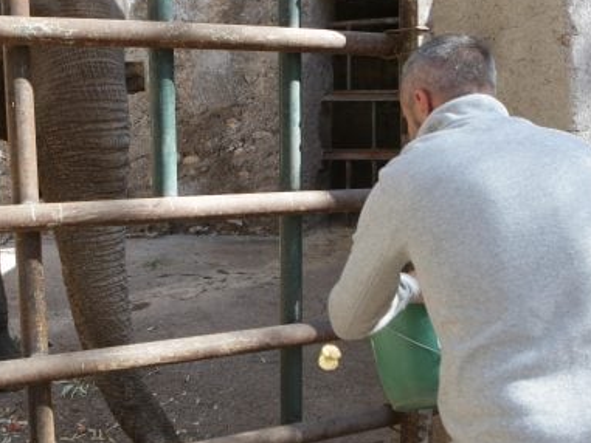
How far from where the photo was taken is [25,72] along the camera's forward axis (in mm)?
2339

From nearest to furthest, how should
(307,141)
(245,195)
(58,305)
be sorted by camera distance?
(245,195) → (58,305) → (307,141)

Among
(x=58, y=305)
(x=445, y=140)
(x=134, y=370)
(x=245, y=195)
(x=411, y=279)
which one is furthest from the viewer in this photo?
(x=58, y=305)

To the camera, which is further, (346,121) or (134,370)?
(346,121)

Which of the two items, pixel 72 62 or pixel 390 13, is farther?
pixel 390 13

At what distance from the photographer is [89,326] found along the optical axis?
303cm

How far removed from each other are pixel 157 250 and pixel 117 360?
583 cm

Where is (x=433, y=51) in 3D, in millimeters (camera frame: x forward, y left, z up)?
(1883, -263, 324)

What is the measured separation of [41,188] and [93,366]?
4.54 ft

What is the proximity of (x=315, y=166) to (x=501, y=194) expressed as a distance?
746cm

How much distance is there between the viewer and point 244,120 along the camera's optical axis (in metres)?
9.22

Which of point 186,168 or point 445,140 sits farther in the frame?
point 186,168

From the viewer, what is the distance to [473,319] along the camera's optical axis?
1.64 meters

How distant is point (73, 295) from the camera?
3075mm

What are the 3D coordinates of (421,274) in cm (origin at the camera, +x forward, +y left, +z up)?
(171, -22, -9)

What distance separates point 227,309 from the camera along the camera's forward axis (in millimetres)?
5788

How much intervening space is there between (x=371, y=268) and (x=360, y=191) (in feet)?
3.51

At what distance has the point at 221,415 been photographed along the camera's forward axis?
13.8 feet

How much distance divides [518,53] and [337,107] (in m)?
6.44

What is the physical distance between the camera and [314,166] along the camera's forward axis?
9.06 m

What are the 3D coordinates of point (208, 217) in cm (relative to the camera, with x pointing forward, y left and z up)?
(253, 23, 1)

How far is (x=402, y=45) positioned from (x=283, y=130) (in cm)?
43

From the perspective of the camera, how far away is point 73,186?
10.6 ft
